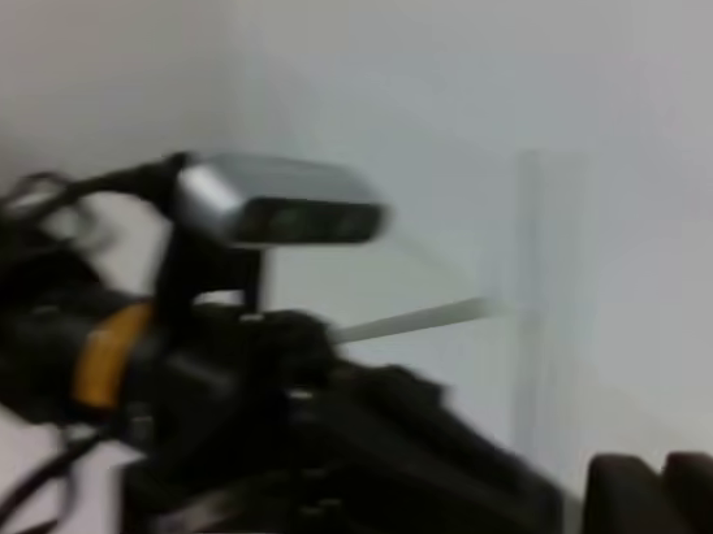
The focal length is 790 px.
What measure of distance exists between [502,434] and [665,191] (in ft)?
0.795

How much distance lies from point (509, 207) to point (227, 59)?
0.666 metres

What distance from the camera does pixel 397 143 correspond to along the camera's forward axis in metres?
1.039

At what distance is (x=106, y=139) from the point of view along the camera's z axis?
1.281m

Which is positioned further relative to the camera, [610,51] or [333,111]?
[333,111]

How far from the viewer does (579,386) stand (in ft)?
2.405

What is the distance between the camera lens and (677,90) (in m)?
0.645

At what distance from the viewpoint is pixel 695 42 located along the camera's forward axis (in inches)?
24.60

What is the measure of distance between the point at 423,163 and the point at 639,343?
0.386 m

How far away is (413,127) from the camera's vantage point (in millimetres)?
1004

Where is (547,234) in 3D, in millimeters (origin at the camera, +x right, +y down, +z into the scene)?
(192, -32, 808)

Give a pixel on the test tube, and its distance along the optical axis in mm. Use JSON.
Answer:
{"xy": [528, 296], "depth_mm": 843}

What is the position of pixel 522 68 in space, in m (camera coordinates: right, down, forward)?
(0.164, -0.197, 0.807)

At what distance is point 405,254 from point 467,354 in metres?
0.256

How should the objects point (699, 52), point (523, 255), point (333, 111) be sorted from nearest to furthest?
point (699, 52), point (523, 255), point (333, 111)

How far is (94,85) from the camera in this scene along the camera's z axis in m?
1.241

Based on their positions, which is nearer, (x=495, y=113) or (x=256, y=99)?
(x=495, y=113)

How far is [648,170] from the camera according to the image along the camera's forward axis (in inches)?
26.77
